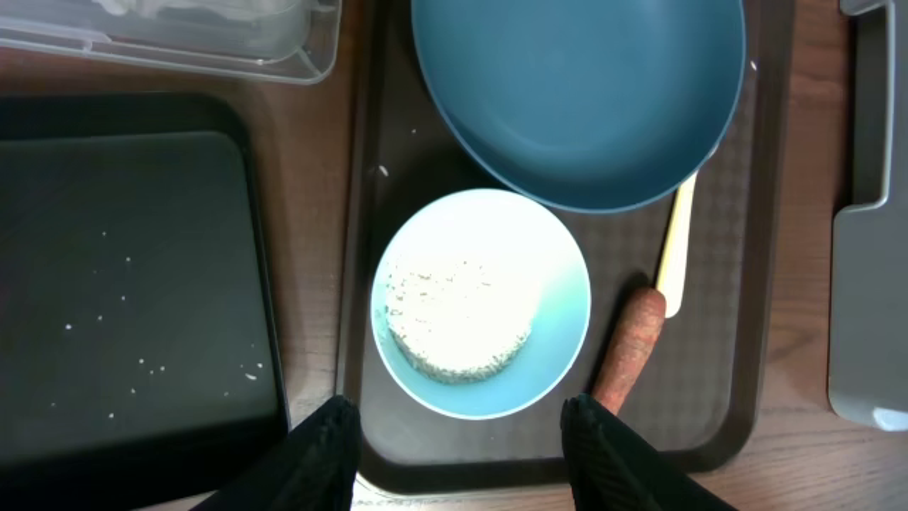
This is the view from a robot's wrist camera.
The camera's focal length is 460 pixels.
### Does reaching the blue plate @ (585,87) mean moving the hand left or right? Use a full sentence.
Horizontally, the blue plate @ (585,87) is offset from the gripper to the right.

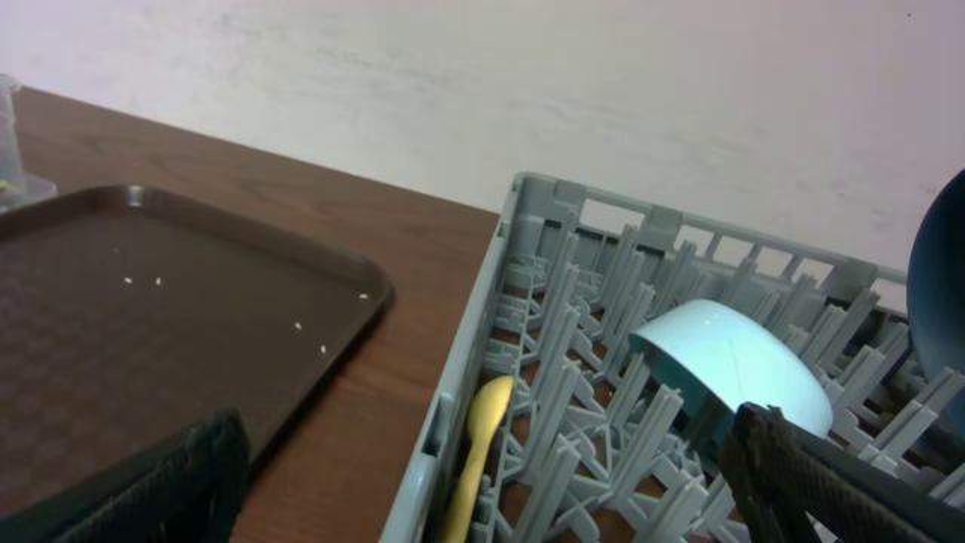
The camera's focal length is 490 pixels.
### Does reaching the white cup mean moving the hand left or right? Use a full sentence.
Horizontally, the white cup is offset from the gripper to the right.

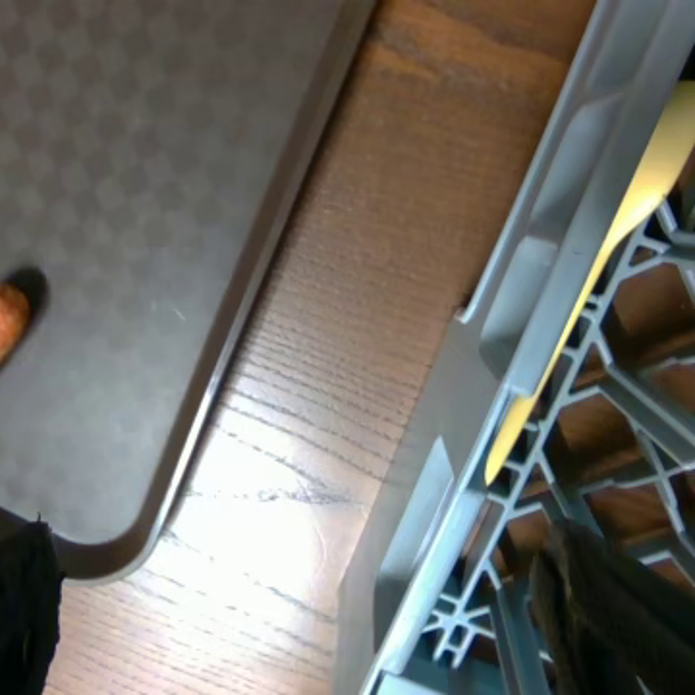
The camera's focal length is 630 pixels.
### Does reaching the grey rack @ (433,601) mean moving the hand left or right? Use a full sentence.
Horizontally, the grey rack @ (433,601) is offset from the gripper to the right.

